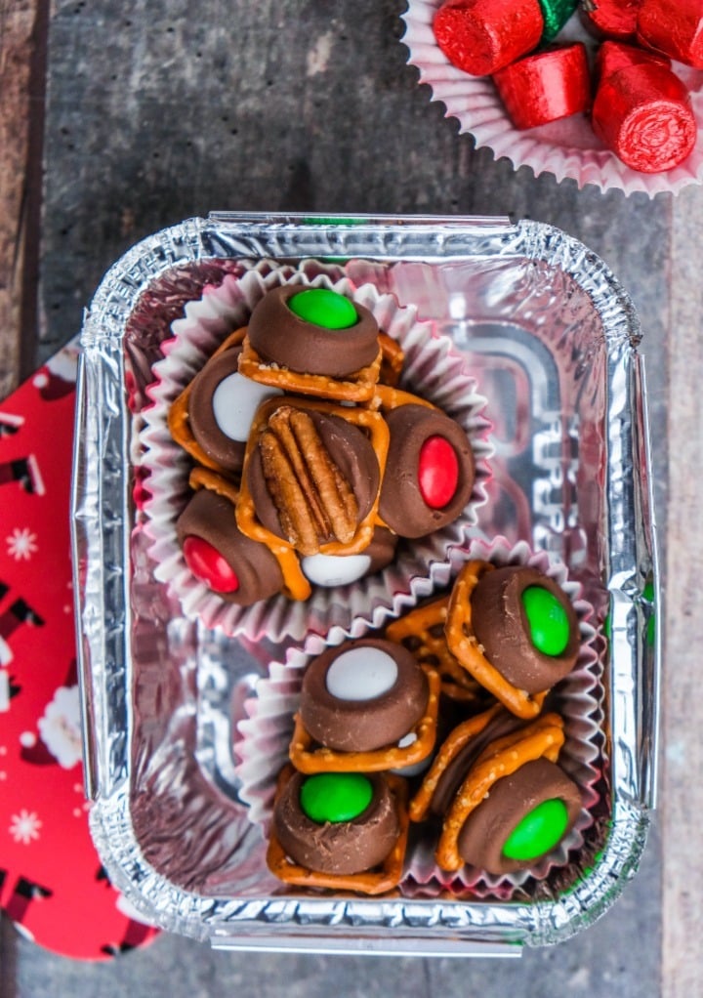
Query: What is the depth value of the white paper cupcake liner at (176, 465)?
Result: approximately 29.3 cm
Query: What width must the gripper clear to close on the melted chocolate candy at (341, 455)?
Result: approximately 2.3 cm
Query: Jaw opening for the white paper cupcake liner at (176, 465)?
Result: approximately 6.8 cm
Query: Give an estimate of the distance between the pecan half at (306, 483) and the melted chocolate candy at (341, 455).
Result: approximately 0.8 cm
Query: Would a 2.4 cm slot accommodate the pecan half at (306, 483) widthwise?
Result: yep
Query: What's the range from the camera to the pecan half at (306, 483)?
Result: approximately 26.2 cm
